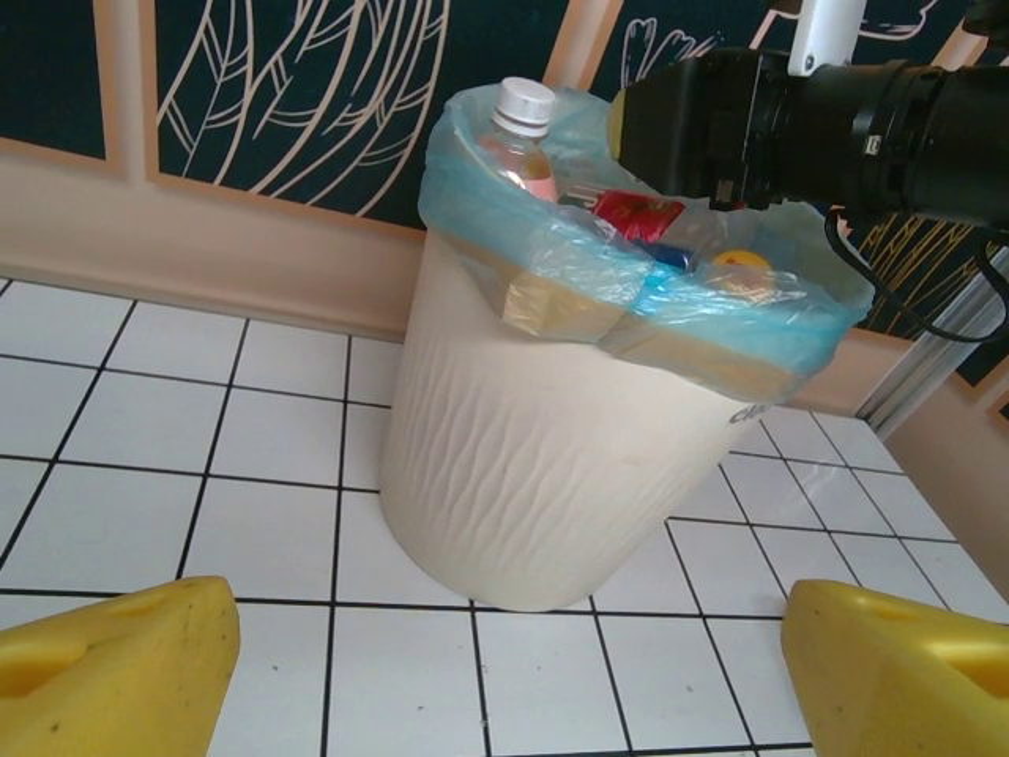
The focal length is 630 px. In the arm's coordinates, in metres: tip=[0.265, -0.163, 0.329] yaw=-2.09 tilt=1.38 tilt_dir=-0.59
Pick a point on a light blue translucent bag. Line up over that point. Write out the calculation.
Light blue translucent bag: at (662, 294)
Going straight down, the gripper lands: below the picture
Offset right in the picture ≈ 0.077 m
Offset up in the picture ≈ 0.175 m
Picture right, in the arm's axes = (cos(yaw), sin(yaw)) = (cos(-2.09), sin(-2.09)) = (-0.496, -0.868)
Picture up, in the arm's axes = (-sin(yaw), cos(yaw)) = (0.868, -0.496)
Move = offset right · picture right + offset up · picture up = 0.077 · (-0.496, -0.868) + 0.175 · (0.868, -0.496) = (0.114, -0.154) m
New position = tip + move = (0.265, -0.163) + (0.114, -0.154) = (0.379, -0.317) m
Length of the move = √(0.114² + (-0.154)²) = 0.192 m
Lined up already (within 0.02 m)? 0.192 ≥ 0.02, so no
